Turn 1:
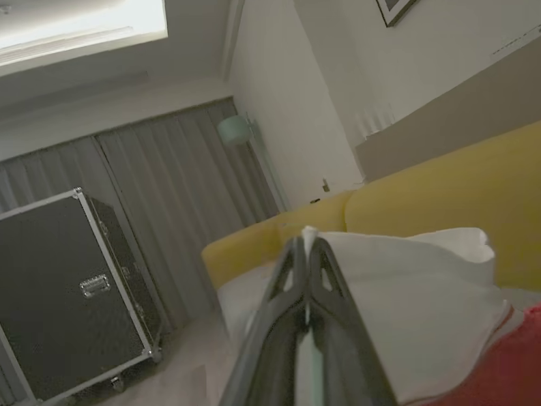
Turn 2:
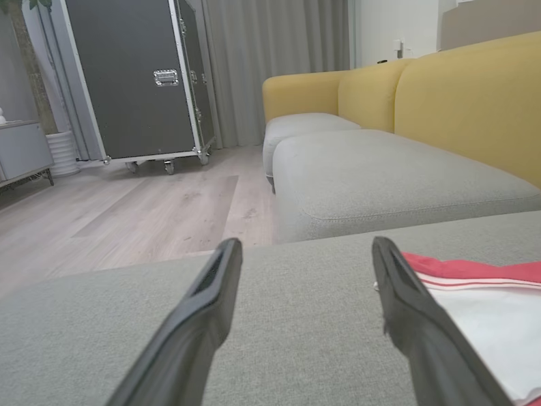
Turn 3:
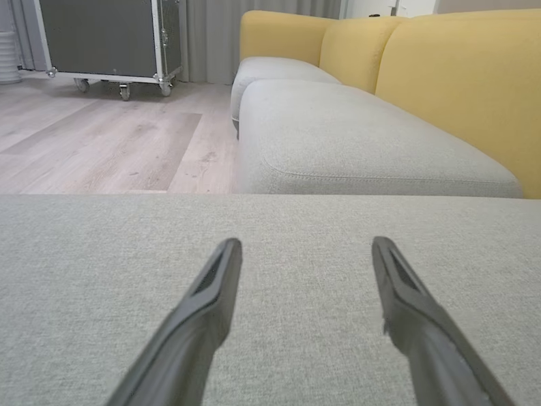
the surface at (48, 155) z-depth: 1.46 m
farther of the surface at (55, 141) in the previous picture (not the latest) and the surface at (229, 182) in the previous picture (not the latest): the surface at (55, 141) in the previous picture (not the latest)
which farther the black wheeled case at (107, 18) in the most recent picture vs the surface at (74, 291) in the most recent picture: the black wheeled case at (107, 18) in the most recent picture
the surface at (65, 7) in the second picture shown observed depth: 2.29 m
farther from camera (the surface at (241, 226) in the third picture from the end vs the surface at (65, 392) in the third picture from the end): the surface at (241, 226) in the third picture from the end
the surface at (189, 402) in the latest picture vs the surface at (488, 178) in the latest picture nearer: the surface at (189, 402) in the latest picture
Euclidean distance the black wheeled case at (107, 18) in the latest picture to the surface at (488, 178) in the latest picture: 2.41 m
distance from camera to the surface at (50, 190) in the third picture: 1.18 m
